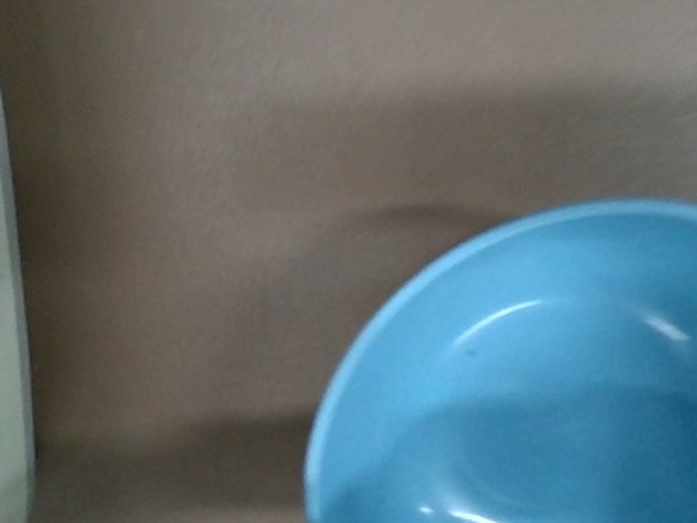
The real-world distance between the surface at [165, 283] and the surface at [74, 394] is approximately 44 mm.
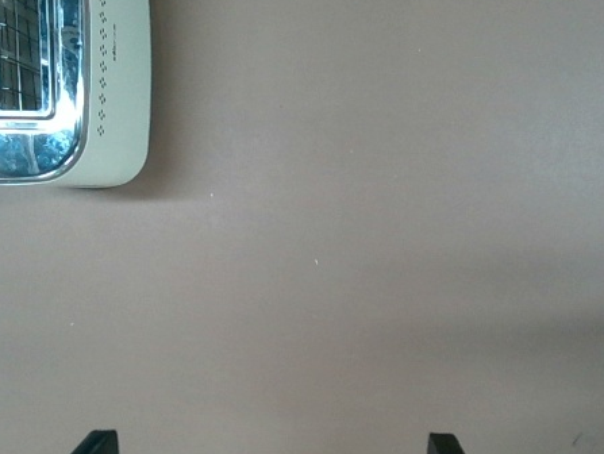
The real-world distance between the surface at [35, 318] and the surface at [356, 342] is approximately 378 mm.
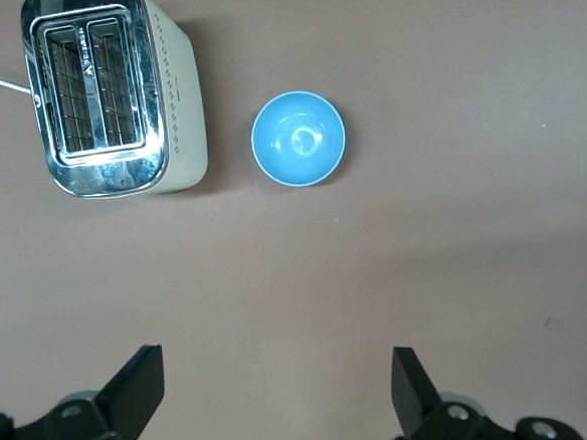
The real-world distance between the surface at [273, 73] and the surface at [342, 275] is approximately 336 mm.
